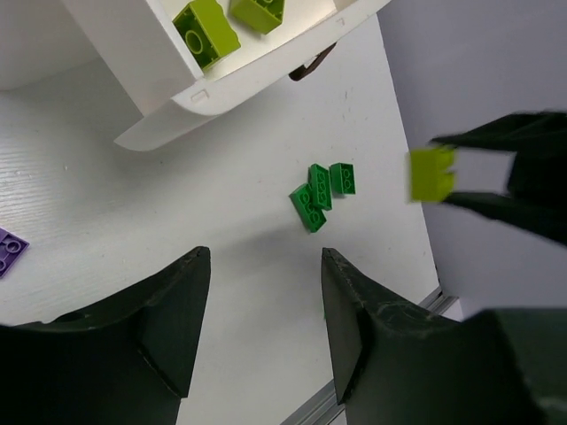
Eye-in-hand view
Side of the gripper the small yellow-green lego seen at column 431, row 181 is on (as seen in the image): right
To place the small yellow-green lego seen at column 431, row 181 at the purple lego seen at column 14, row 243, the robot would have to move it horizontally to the left in the image.
